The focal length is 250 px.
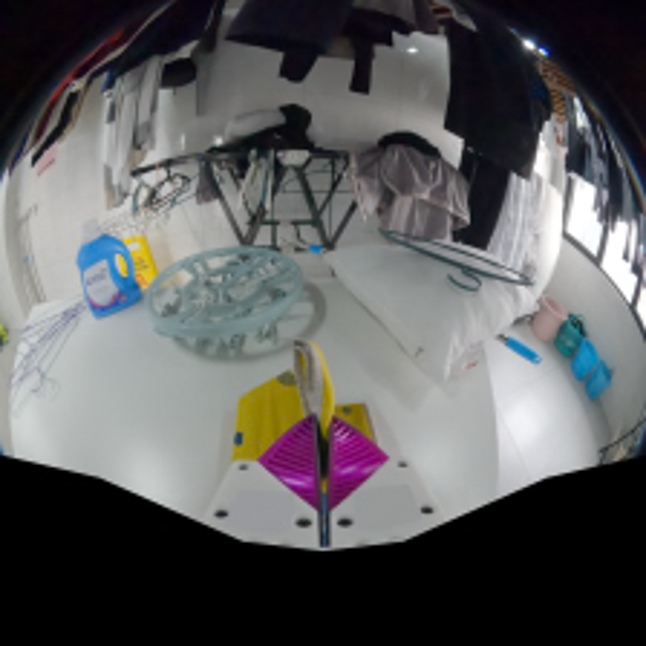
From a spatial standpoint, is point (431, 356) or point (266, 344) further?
point (266, 344)

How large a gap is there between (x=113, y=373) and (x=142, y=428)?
14.4 centimetres

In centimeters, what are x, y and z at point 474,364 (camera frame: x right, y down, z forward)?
(28.6, 8.1, 41.2)

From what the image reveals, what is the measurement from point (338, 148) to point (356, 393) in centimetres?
147.0

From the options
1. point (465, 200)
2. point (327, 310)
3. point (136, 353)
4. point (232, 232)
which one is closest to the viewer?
point (136, 353)

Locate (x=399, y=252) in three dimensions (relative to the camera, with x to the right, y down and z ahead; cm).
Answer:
(15.0, -13.7, 46.9)

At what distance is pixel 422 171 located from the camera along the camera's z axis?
2.783ft

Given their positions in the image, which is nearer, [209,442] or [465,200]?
[209,442]

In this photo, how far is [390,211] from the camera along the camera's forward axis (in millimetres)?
956

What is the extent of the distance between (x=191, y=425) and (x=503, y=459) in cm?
150.9

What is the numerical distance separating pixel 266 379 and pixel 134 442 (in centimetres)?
23.4

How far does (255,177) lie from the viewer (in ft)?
2.841

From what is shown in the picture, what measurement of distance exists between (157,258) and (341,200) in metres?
1.204

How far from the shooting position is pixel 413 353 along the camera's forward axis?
365 millimetres

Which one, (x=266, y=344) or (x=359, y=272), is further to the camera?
(x=359, y=272)

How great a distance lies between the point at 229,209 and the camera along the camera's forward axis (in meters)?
0.955

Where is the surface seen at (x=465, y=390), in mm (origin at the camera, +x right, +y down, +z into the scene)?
(246, 119, 375)

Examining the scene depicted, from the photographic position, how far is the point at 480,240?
43.59 inches

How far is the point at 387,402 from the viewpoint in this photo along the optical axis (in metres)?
0.354

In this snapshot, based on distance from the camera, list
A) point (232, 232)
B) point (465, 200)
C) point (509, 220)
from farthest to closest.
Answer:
point (232, 232)
point (509, 220)
point (465, 200)

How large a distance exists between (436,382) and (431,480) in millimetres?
177

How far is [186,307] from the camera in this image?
41.3 cm

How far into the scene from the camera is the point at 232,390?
1.131 feet
